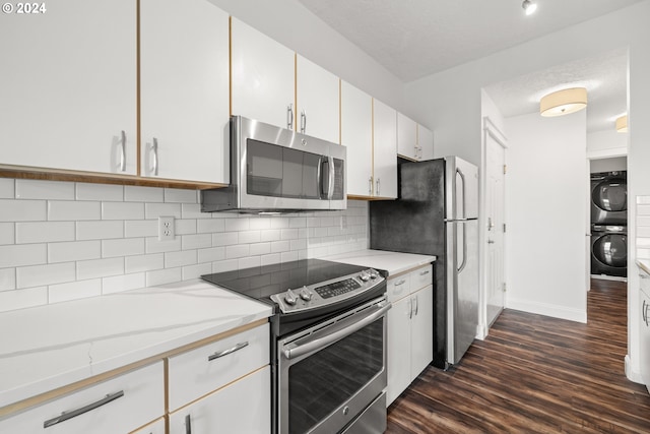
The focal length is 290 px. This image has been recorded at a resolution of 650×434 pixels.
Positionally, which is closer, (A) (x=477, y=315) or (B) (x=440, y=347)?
(B) (x=440, y=347)

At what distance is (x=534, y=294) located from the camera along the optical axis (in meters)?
3.72

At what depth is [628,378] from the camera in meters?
2.22

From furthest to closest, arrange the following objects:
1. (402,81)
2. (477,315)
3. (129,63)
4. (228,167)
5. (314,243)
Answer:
(402,81) → (477,315) → (314,243) → (228,167) → (129,63)

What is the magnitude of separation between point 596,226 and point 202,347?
7.28 meters

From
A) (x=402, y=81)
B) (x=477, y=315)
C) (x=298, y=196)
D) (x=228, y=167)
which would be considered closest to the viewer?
(x=228, y=167)

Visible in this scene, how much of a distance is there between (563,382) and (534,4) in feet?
9.18

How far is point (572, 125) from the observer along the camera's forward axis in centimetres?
344

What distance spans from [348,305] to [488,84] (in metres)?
2.75

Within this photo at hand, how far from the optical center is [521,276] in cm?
383

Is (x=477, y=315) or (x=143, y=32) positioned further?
(x=477, y=315)

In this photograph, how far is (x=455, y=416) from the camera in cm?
183

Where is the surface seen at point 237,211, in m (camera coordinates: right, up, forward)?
(-0.50, 0.03, 1.66)

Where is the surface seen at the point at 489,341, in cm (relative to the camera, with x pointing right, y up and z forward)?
(165, -125, 292)

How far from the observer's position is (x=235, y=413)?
1.00m

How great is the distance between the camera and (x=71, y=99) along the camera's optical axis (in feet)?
3.07

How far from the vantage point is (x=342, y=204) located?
1.88 meters

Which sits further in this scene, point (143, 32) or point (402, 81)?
point (402, 81)

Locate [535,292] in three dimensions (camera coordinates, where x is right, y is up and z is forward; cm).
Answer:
(270, -96, 371)

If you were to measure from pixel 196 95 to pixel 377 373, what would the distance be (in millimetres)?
1696

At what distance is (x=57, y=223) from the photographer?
1153 millimetres

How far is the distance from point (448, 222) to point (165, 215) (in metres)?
1.97

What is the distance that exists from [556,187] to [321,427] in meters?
3.88
